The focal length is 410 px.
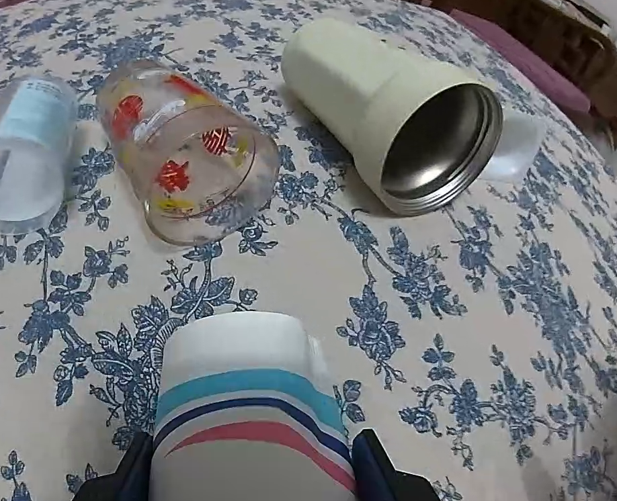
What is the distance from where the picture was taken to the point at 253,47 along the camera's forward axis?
357 millimetres

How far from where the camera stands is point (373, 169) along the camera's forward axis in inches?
8.22

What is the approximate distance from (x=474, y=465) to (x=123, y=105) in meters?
0.23

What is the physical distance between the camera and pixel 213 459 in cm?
8.1

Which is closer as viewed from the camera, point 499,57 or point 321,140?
point 321,140

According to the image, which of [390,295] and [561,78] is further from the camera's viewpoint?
[561,78]

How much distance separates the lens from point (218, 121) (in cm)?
16.5

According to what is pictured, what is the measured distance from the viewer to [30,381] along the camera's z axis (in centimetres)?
13.3

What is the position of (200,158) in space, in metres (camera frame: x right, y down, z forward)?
(-0.059, -0.054, 0.226)

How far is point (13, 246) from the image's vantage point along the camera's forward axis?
0.17 meters

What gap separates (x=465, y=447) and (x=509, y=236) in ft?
0.51

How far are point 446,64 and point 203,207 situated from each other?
15.3 centimetres

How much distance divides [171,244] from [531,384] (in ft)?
0.66

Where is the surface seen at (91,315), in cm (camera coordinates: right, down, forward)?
(-9.3, 2.5, 15.9)

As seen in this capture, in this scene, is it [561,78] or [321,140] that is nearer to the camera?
[321,140]

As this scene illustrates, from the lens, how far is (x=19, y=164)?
6.38 inches

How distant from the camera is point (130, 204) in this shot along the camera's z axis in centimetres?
20.3

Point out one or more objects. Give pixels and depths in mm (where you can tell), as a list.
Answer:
- clear plastic cup [20, 160]
- cream steel tumbler [393, 107]: 189 mm
